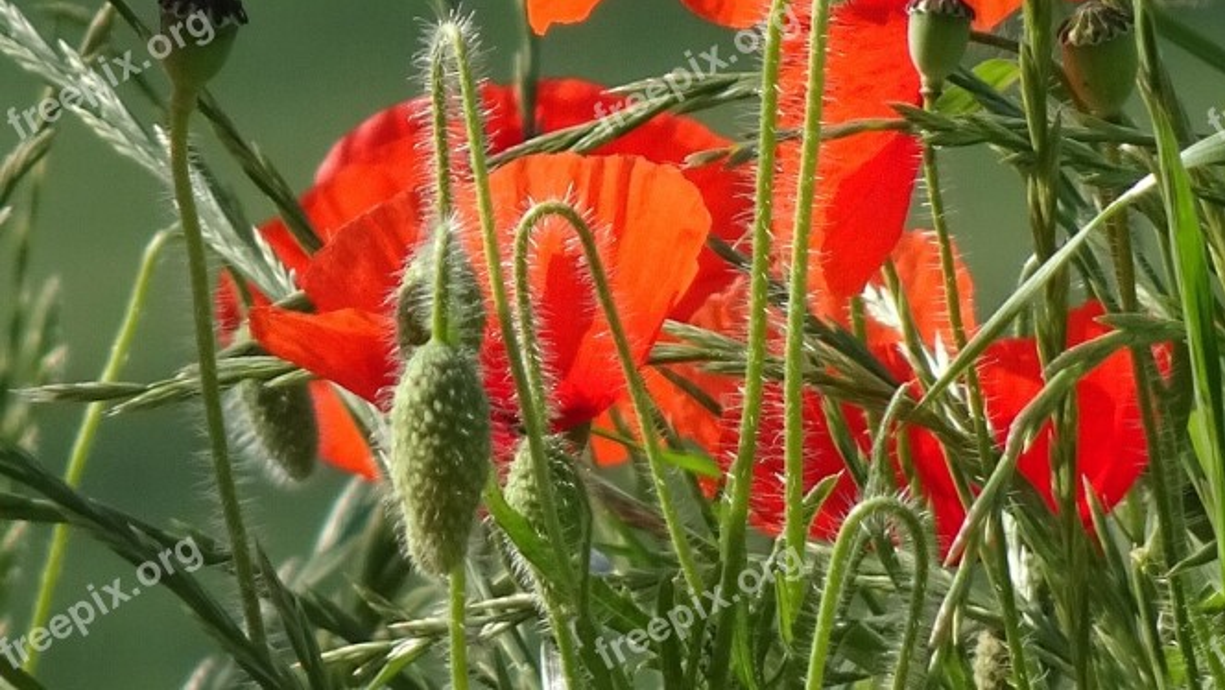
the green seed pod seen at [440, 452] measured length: 21 millimeters
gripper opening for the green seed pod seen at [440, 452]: 9 millimeters
